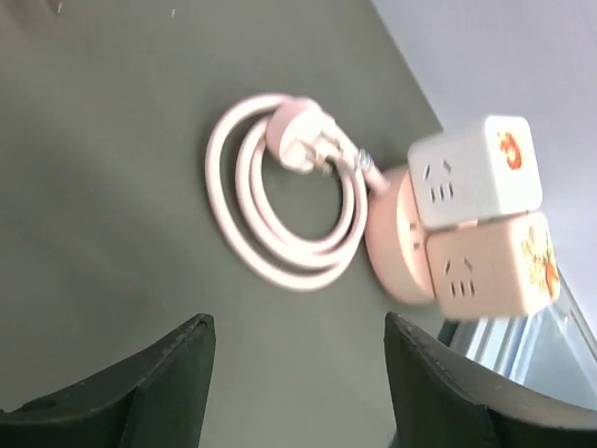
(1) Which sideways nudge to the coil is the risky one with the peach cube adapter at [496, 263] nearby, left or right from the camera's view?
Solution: right
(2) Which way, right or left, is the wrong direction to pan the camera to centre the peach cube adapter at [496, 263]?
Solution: left
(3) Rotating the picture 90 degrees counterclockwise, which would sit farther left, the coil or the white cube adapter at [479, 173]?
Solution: the white cube adapter
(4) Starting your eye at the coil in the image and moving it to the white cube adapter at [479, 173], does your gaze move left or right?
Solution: right
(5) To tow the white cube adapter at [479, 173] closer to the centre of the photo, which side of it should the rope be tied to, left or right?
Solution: left
